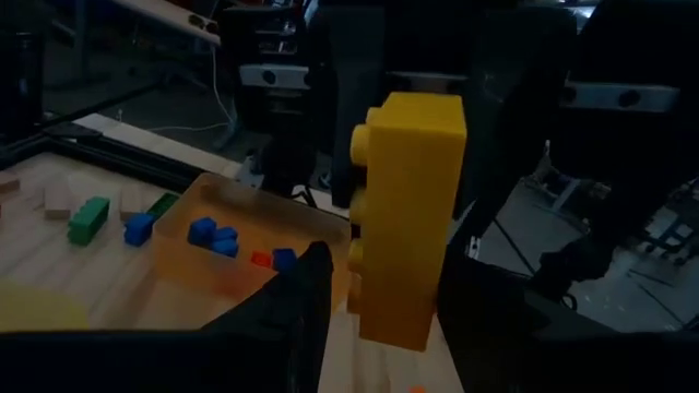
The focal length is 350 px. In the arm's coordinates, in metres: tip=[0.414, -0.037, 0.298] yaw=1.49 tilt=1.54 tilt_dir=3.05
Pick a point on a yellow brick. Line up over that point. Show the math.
Yellow brick: at (406, 218)
Where the gripper would land: (384, 261)
Error right in the image ~ -0.007 m (measured parallel to the ground, though from here the point appears right of the landing spot)
Error up in the image ~ -0.021 m (measured parallel to the ground, though from here the point appears above the landing spot)
Image right, in the arm's axes = (cos(yaw), sin(yaw)) = (cos(1.49), sin(1.49)) = (0.081, 0.997)
Image up, in the arm's axes = (-sin(yaw), cos(yaw)) = (-0.997, 0.081)
Move = error right * image right + error up * image up = -0.007 * (0.081, 0.997) + (-0.021) * (-0.997, 0.081) = (0.020, -0.009) m
Target = tip + move = (0.414, -0.037) + (0.020, -0.009) = (0.434, -0.046) m
Distance to move = sqrt(0.020**2 + (-0.009)**2) = 0.022 m
Lined up before moving (within 0.02 m)? 0.022 >= 0.02, so no
